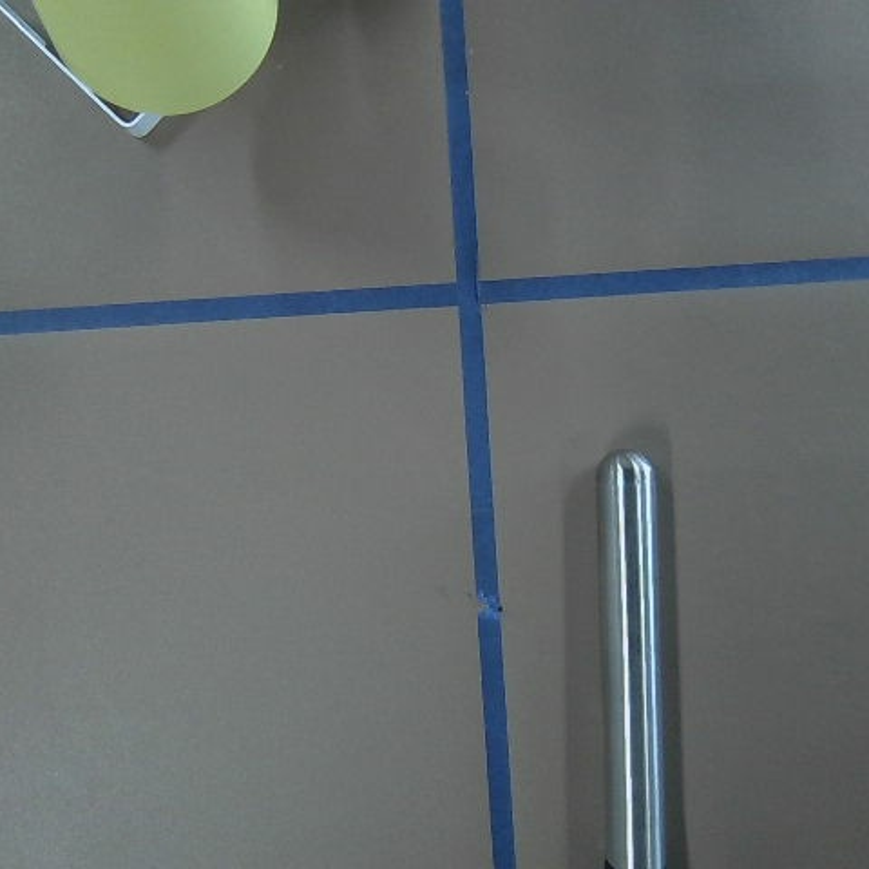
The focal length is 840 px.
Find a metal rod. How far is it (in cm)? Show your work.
Position in the image: (634, 797)
Endpoints: (604, 661), (657, 660)
Size in pixels = sqrt((657 - 604)^2 + (661 - 660)^2) = 53 px
Actual size ≈ 2.1 cm
Distance from the camera = focal length * actual size / size in pixels = 840 * 2.1 / 53 = 33.3 cm
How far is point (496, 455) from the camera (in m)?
0.363
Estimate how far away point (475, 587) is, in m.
0.365
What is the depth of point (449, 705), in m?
0.367
